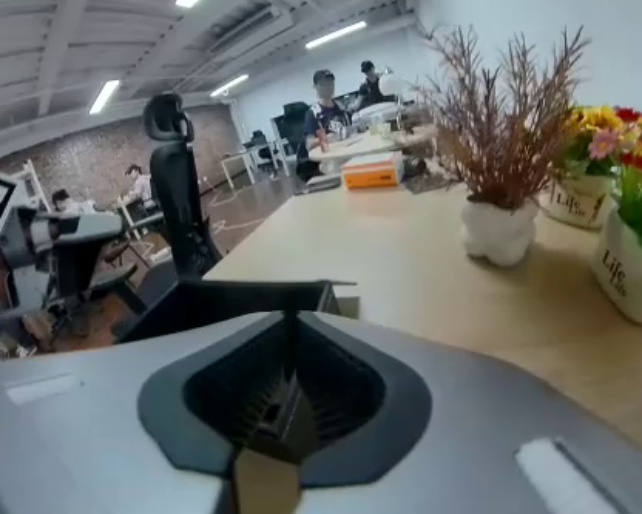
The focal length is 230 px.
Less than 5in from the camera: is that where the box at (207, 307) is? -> No
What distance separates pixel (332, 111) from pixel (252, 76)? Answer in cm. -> 411.1cm
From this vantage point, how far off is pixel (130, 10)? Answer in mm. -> 1162mm
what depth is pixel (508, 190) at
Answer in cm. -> 21.2cm
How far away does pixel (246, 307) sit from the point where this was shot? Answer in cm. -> 26.8cm
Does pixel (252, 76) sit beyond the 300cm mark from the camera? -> Yes
